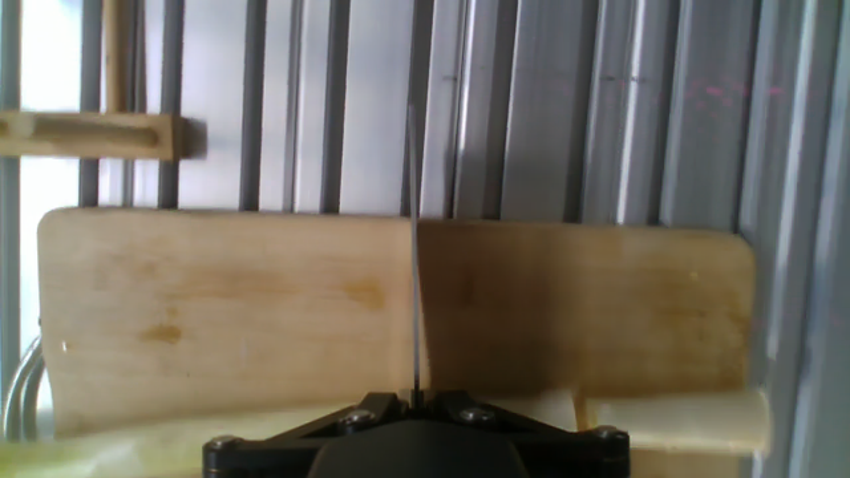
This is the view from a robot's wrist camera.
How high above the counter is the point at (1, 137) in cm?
approx. 2.6 cm
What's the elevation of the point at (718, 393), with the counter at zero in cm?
approx. 1.7 cm
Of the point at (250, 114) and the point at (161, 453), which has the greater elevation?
the point at (161, 453)
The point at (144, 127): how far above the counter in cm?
approx. 1.6 cm
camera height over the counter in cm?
approx. 28.6 cm
